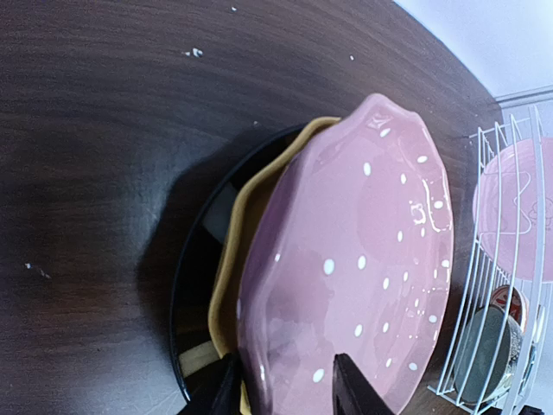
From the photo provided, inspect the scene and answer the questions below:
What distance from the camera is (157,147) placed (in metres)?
0.133

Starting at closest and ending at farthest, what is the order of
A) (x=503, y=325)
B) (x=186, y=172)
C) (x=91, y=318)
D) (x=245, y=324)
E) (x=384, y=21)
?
(x=245, y=324) < (x=91, y=318) < (x=186, y=172) < (x=503, y=325) < (x=384, y=21)

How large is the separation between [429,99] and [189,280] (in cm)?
32.7

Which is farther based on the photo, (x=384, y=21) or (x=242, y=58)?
(x=384, y=21)

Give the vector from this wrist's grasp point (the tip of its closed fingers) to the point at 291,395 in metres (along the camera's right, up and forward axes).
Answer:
(0.002, -0.027, 0.020)

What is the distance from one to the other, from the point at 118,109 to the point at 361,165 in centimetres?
12.4

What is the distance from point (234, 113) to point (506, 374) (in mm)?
329

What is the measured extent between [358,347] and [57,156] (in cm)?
18.4

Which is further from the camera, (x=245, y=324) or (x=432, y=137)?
(x=432, y=137)

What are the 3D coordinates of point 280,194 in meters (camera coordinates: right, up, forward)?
(-0.001, 0.008, 0.107)

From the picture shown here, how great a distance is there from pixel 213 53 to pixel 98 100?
72 mm

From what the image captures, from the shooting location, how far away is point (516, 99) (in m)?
0.553

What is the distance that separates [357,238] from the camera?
140 millimetres

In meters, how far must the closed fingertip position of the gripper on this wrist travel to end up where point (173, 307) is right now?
0.052

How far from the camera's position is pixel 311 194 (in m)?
0.118

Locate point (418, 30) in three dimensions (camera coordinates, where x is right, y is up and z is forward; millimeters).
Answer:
(182, 250, 309)

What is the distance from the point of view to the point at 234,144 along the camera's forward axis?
0.158m

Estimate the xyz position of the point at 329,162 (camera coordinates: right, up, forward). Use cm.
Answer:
(2.0, 2.3, 12.4)

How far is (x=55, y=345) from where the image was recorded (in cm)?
9.9

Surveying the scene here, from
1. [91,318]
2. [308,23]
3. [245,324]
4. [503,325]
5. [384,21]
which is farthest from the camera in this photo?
[384,21]

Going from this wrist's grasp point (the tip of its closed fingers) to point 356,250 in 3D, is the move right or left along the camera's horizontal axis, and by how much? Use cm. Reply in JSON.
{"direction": "right", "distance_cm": 3.5}

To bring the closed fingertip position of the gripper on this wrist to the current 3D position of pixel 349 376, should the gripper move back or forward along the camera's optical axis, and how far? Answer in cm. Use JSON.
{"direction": "back", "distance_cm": 1.9}

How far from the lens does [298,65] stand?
186 mm

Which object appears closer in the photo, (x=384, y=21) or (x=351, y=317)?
(x=351, y=317)

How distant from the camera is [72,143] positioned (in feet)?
0.356

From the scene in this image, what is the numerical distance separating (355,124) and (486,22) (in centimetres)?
44.8

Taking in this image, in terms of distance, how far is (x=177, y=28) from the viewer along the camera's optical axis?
0.137 metres
